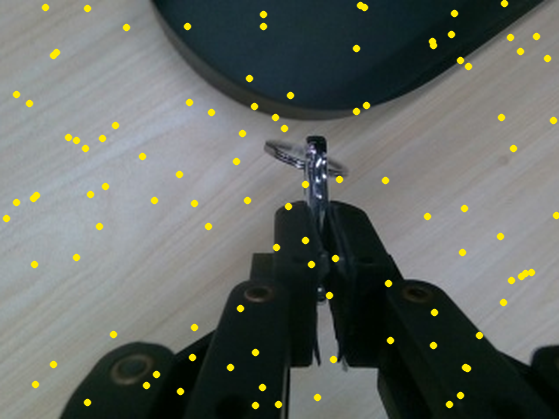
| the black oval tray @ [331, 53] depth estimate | 179mm |
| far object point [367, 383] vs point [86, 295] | point [367, 383] |
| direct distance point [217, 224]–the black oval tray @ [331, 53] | 97mm |
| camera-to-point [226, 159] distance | 176mm |
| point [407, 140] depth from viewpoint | 190mm |
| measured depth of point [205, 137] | 173mm |
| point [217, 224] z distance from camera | 177mm |
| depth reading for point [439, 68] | 186mm |
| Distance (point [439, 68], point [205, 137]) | 119mm |
